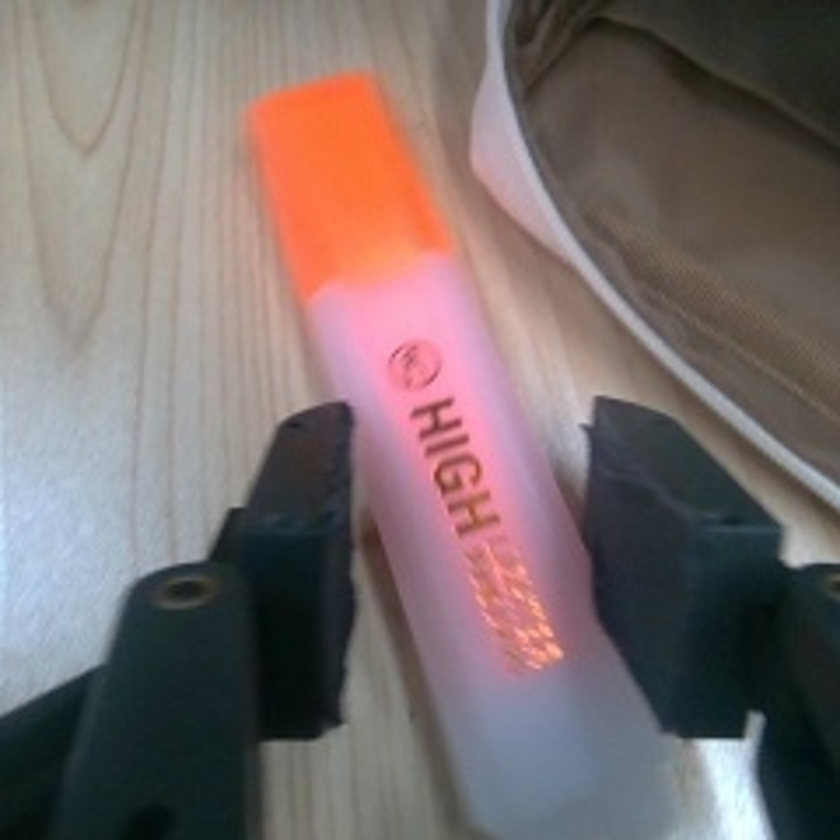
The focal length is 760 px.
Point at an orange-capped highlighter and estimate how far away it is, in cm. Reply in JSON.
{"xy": [544, 712], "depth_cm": 7.8}
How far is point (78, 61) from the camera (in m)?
0.14
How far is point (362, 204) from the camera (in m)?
0.11
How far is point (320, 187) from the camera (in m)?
0.12
